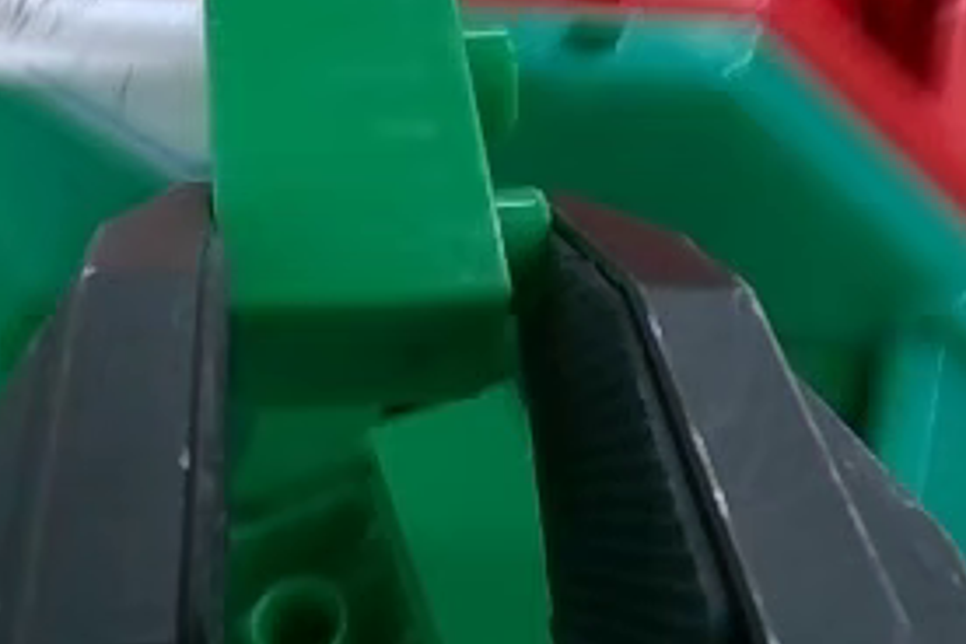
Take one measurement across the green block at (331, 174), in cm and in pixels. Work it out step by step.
Physical size ≈ 1.8 cm
Edges: (216, 190), (483, 154)
Size in the image = √((483 − 216)² + (190 − 154)²) = 269 px
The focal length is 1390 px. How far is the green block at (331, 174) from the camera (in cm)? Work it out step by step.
Distance = focal length × physical size / size in the image = 1390 × 1.8 / 269 = 9.3 cm
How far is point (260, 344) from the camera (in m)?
0.09
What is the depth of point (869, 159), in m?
0.17
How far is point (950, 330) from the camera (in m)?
0.18
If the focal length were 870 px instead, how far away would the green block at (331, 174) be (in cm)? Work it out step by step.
Distance = focal length × physical size / size in the image = 870 × 1.8 / 269 = 5.8 cm
